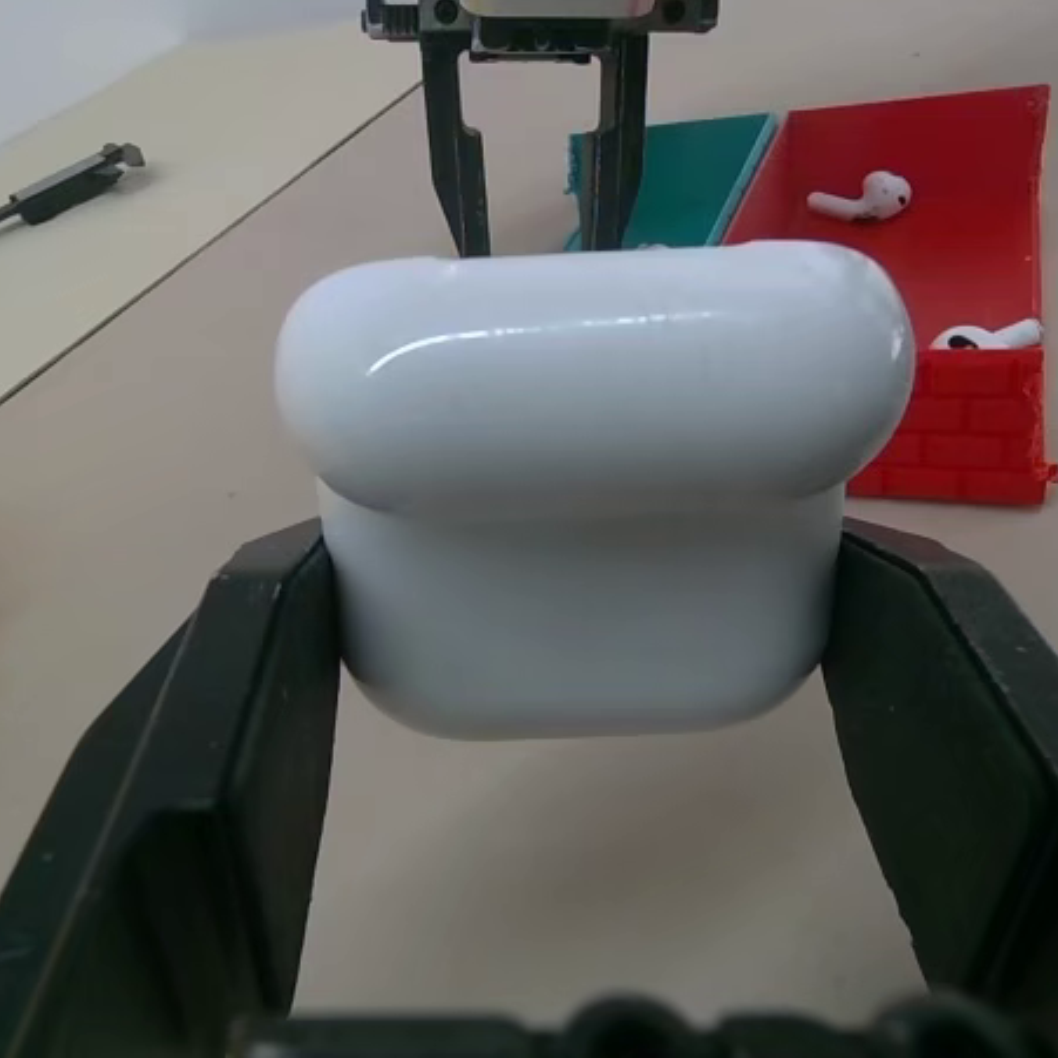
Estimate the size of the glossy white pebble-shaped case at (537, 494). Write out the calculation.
Real span ~ 4.5 cm
Opposite edges: (323, 505), (845, 480)
Apparent span = sqrt((845 - 323)**2 + (505 - 480)**2) = 523 px
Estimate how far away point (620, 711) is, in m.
0.090
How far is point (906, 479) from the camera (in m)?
0.185
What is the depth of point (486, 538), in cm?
8.3
